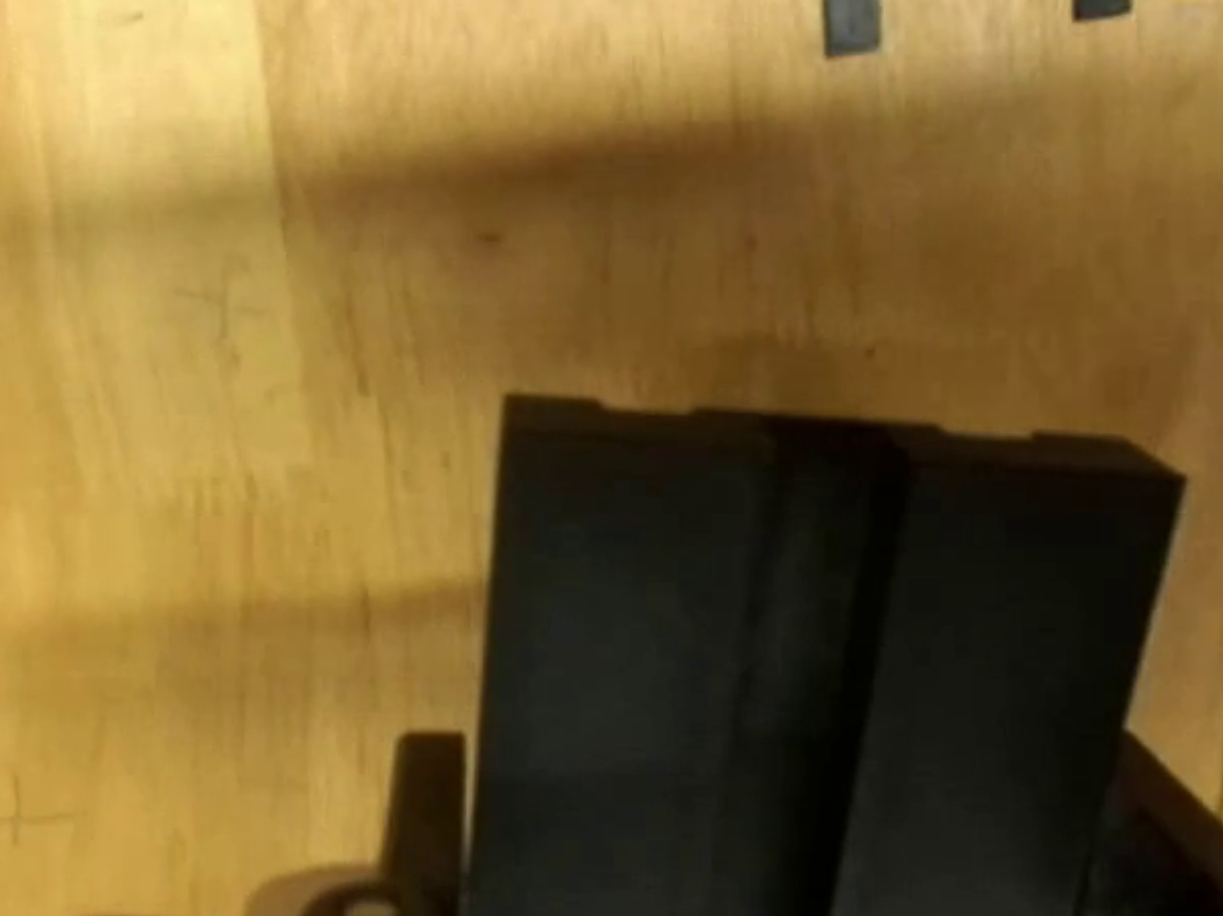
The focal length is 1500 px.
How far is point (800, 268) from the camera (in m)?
0.24
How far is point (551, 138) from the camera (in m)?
0.23
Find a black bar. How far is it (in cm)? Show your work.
Pixel: (1031, 540)
Edge pixels: (858, 773), (1098, 811)
Span in the image = √((1098 − 858)² + (811 − 773)²) = 243 px
Actual span ≈ 2.4 cm
Depth = focal length × actual span / span in the image = 1500 × 2.4 / 243 = 14.8 cm
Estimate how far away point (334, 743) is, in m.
0.27
